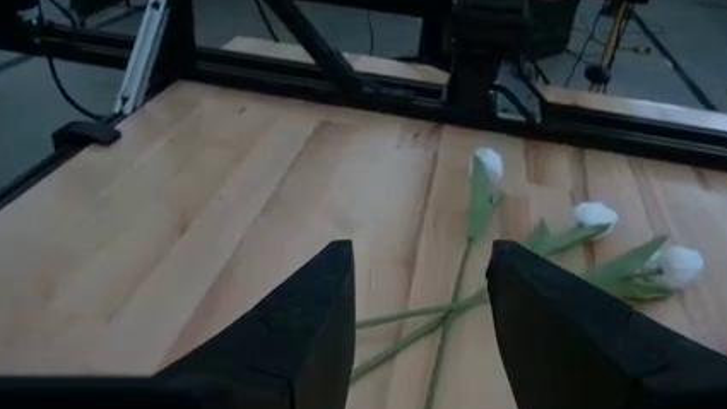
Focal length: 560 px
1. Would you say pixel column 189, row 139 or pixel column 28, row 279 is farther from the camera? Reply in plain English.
Checking pixel column 189, row 139 against pixel column 28, row 279, the farther from the camera turns out to be pixel column 189, row 139.
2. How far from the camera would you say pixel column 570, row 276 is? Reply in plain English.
The camera sees pixel column 570, row 276 at a depth of 8.9 cm.
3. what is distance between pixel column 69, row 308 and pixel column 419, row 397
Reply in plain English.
Between pixel column 69, row 308 and pixel column 419, row 397, the distance is 23.3 cm.
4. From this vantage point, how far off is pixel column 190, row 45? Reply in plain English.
The range from the camera to pixel column 190, row 45 is 66.7 cm.
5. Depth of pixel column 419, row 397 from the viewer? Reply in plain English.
The picture puts pixel column 419, row 397 at a depth of 33.7 cm.
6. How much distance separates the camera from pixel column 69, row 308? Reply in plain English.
The estimated depth of pixel column 69, row 308 from the camera is 37.0 cm.
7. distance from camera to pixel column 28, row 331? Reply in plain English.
Measured from the camera, pixel column 28, row 331 is 35.2 cm away.
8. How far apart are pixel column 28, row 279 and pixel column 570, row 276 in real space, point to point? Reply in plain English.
A string stretched from pixel column 28, row 279 to pixel column 570, row 276 would measure 40.1 cm.
